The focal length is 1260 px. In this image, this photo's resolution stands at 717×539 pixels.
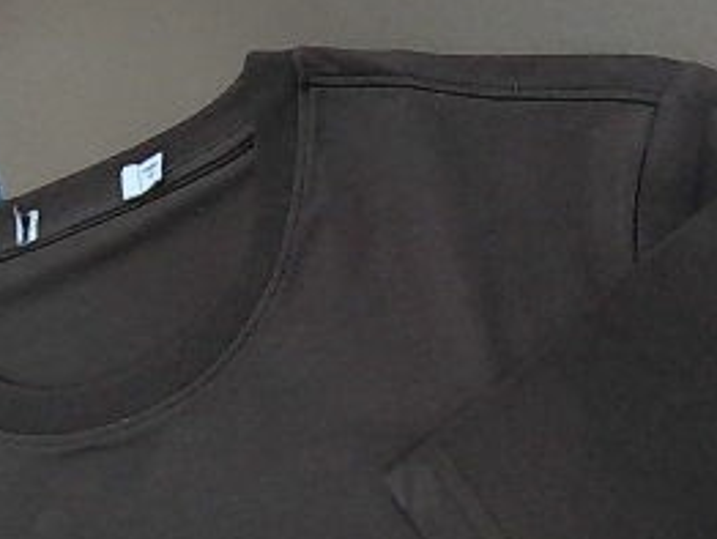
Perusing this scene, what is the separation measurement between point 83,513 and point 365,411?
11.4 centimetres

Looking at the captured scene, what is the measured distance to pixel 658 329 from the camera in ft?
1.19

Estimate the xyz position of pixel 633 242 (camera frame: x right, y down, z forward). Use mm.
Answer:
(82, -8, 375)

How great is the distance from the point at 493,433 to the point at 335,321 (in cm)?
6.8

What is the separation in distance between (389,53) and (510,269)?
0.289ft

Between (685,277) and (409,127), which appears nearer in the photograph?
(685,277)

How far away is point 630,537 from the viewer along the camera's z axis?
355mm

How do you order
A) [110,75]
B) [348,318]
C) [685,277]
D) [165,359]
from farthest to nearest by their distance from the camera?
[110,75]
[165,359]
[348,318]
[685,277]

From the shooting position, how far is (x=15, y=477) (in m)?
0.46

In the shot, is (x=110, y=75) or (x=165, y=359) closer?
(x=165, y=359)

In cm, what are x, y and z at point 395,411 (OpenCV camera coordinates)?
(1.2, 4.5, 39.8)

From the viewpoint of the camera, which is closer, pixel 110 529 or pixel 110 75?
pixel 110 529

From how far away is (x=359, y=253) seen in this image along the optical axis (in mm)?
416

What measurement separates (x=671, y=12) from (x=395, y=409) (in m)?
0.15

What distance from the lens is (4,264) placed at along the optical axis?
1.590 feet

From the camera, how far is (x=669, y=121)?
0.38m

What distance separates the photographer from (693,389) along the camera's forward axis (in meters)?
0.36

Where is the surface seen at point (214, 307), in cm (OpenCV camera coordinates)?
(-4.9, 1.3, 43.8)

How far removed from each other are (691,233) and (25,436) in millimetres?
248

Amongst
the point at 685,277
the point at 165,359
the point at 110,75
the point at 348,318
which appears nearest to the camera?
the point at 685,277

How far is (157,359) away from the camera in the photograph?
0.44 m

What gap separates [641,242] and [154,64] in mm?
200

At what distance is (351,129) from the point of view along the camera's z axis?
0.43m
